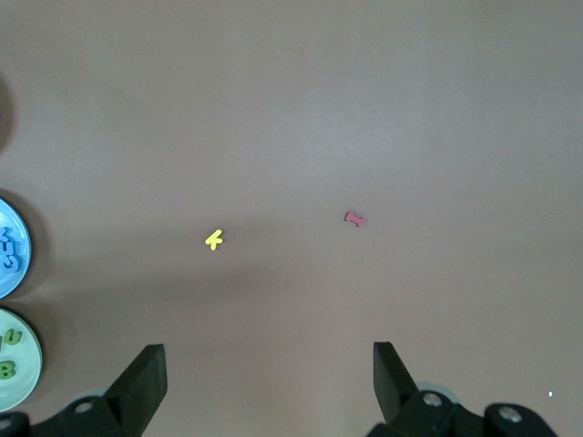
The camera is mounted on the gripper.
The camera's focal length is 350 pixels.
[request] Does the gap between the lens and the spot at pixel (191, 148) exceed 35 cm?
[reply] yes
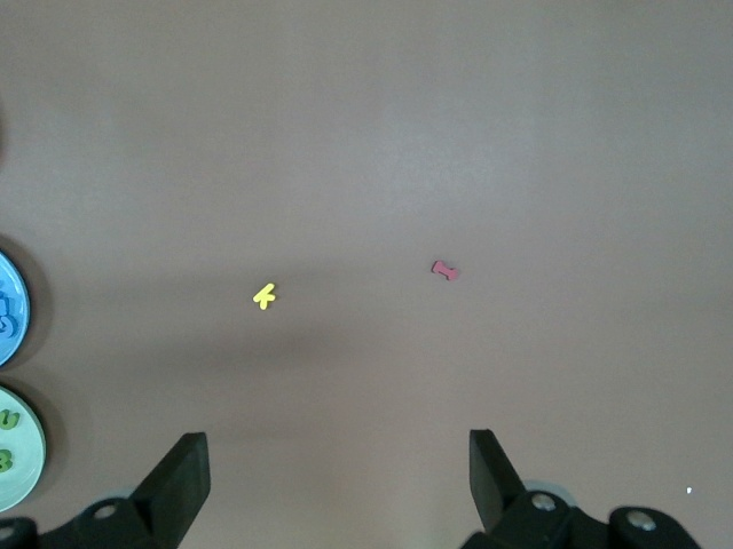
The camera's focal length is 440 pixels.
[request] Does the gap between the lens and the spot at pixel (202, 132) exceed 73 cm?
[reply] no
